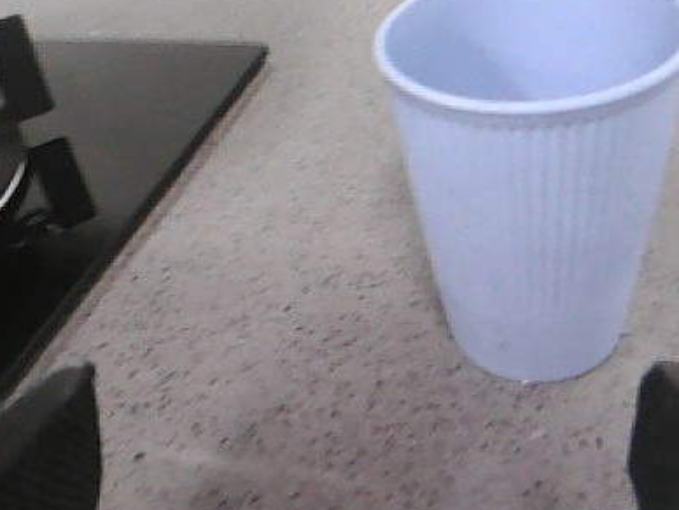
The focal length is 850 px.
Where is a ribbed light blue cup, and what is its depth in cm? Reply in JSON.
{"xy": [536, 79], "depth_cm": 27.0}
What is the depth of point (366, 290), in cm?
31.0
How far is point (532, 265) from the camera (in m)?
0.228
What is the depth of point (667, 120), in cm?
21.0
